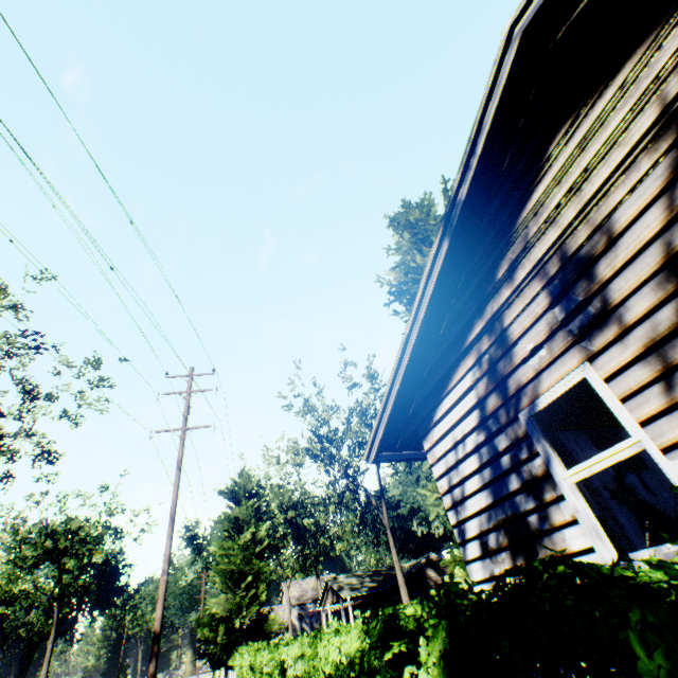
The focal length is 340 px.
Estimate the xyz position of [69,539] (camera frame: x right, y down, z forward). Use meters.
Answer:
(-32.31, 24.06, 40.62)

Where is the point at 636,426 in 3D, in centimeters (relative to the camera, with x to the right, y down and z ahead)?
(254, 75, 290)

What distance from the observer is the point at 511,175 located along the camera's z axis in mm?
4383

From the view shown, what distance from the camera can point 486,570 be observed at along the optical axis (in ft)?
14.4

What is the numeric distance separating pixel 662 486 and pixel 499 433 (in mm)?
5049

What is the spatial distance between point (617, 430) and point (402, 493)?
43.9 metres

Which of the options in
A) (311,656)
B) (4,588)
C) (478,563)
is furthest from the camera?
(4,588)

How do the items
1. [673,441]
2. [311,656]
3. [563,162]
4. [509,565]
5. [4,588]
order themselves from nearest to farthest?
[673,441] → [563,162] → [509,565] → [311,656] → [4,588]

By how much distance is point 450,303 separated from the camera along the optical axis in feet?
17.7

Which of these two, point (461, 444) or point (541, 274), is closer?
point (541, 274)

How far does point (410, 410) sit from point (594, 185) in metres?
4.30

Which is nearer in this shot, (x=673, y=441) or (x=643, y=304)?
(x=673, y=441)

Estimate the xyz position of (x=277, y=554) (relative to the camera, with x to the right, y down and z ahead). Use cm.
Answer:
(-1004, 3492, 5491)

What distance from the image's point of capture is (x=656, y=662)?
0.97 m

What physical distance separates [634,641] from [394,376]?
481 cm

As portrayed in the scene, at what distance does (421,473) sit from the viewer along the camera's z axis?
1977 inches

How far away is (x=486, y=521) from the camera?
4.43 m

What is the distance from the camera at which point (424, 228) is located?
1680 centimetres

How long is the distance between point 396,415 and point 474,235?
11.1 feet

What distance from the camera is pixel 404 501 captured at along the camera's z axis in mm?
47125

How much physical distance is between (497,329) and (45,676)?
196ft

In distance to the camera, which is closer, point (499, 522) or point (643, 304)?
point (643, 304)

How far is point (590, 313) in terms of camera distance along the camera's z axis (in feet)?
10.9
